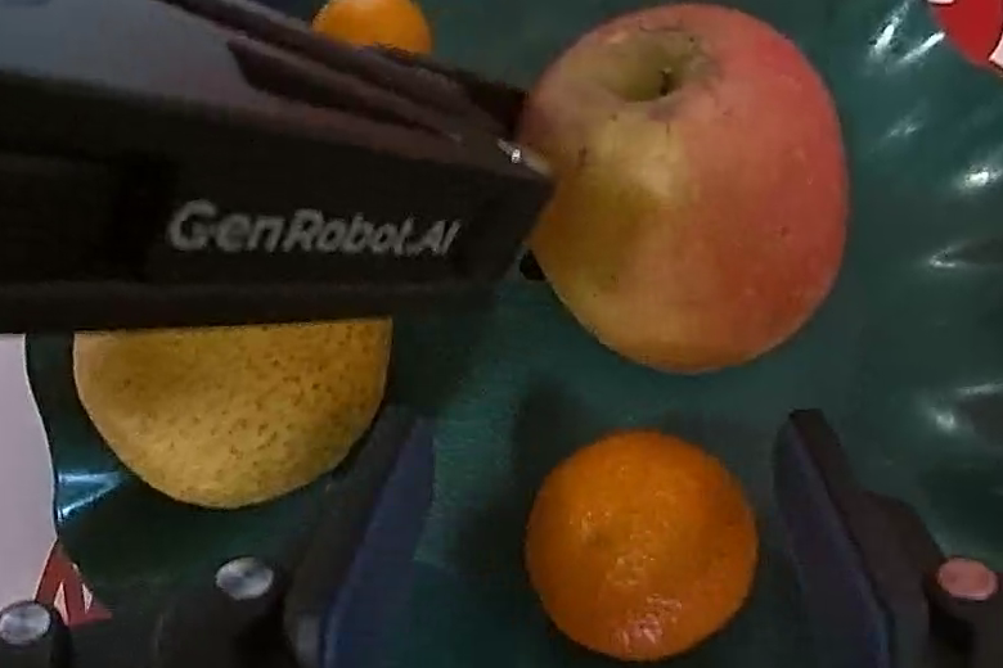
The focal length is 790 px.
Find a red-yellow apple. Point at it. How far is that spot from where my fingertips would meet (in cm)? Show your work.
Where the fingertips would meet: pixel (609, 437), depth ~ 12.9 cm
Red-yellow apple: pixel (688, 134), depth ~ 12.4 cm
Forward = object depth - fingertip depth = 12.4 - 12.9 = -0.5 cm
Right of the fingertips ~ 1.2 cm
Down from the fingertips ~ -5.0 cm
Distance = sqrt(forward**2 + right**2 + down**2) = sqrt((-0.5)**2 + 1.2**2 + (-5.0)**2) = 5.2 cm
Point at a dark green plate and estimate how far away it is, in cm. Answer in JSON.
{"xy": [945, 348], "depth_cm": 15.4}
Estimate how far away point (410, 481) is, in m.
0.108
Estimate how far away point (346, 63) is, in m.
0.089
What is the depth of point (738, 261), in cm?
12.5
